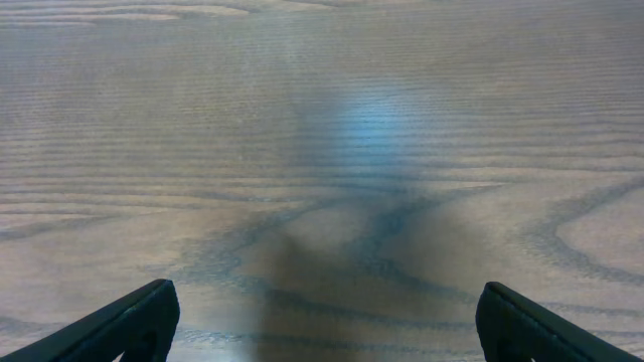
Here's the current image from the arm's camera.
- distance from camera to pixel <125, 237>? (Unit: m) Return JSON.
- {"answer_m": 0.206}
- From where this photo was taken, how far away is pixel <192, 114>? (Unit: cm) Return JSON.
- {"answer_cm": 24.3}
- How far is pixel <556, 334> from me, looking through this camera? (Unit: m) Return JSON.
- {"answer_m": 0.064}
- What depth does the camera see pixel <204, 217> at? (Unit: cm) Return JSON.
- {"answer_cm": 21.0}
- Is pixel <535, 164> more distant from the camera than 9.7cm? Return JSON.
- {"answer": true}
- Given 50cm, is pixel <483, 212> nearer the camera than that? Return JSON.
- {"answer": true}
